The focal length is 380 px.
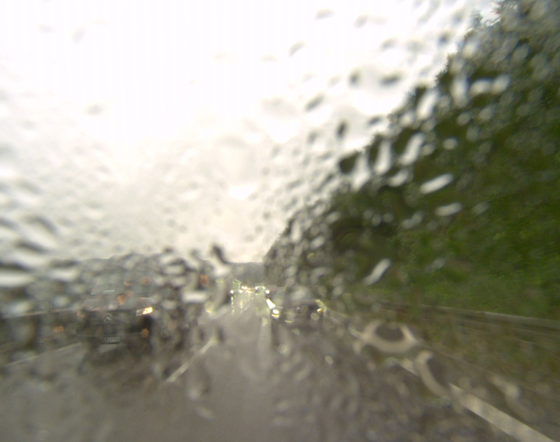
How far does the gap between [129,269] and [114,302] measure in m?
1.30

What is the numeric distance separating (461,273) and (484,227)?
250 cm

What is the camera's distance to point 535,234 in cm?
1127

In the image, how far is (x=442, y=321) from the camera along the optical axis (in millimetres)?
8590

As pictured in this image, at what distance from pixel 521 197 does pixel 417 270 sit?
7.42 m

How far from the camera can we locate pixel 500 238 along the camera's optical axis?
38.0 ft

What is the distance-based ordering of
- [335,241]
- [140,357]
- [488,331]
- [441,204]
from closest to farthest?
[488,331]
[140,357]
[441,204]
[335,241]

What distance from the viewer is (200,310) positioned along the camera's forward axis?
45.8ft

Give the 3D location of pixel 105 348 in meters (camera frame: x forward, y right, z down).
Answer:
(8.17, -3.96, 2.88)

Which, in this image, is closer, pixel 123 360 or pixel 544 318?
pixel 544 318

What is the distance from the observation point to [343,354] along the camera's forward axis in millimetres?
8457

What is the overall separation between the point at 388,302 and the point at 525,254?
174 inches

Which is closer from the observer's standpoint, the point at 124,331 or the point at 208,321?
the point at 124,331

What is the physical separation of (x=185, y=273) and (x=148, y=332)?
14.3 ft

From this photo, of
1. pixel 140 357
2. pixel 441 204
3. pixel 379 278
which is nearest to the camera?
pixel 140 357

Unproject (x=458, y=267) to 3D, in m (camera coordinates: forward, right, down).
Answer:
(16.44, 7.56, 2.06)

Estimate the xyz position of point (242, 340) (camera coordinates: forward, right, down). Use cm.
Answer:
(1080, -112, 353)

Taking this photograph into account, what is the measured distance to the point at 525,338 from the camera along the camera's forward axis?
569cm

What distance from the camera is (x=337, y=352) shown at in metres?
8.57

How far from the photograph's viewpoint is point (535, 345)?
536cm

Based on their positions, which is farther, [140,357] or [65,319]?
[65,319]

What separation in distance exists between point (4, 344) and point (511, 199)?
17.6m

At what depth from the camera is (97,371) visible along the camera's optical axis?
794 centimetres
